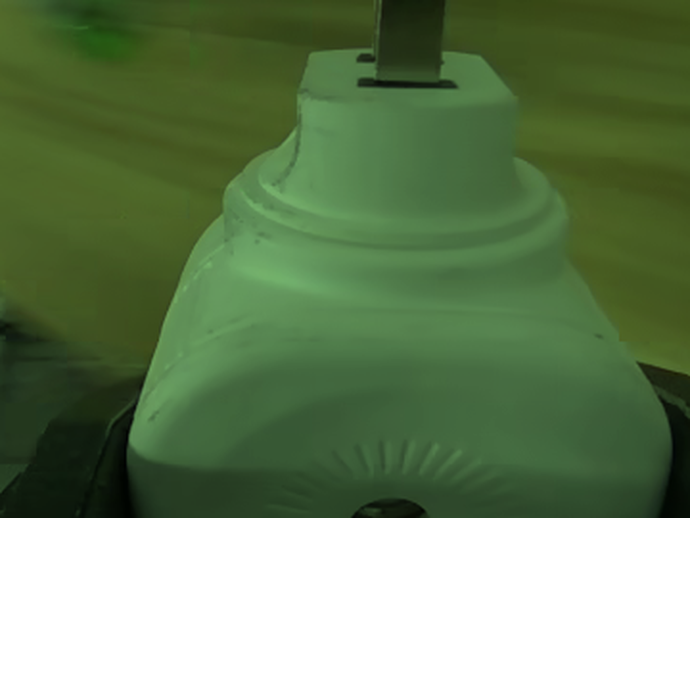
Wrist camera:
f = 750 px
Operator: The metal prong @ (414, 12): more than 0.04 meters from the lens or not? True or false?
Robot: true
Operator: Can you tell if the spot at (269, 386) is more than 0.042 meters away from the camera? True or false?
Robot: true
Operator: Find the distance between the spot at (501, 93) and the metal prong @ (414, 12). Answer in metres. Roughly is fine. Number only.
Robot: 0.01
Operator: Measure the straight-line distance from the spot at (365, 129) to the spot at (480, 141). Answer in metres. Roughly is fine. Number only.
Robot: 0.01
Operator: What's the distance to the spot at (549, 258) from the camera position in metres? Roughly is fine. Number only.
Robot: 0.08
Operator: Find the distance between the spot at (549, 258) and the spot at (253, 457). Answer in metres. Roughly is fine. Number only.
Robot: 0.04
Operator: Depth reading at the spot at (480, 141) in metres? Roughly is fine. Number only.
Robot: 0.07
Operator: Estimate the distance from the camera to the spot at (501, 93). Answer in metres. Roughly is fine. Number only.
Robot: 0.07
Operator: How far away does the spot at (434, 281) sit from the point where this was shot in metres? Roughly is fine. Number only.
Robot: 0.07
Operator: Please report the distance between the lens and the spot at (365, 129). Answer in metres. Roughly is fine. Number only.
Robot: 0.07
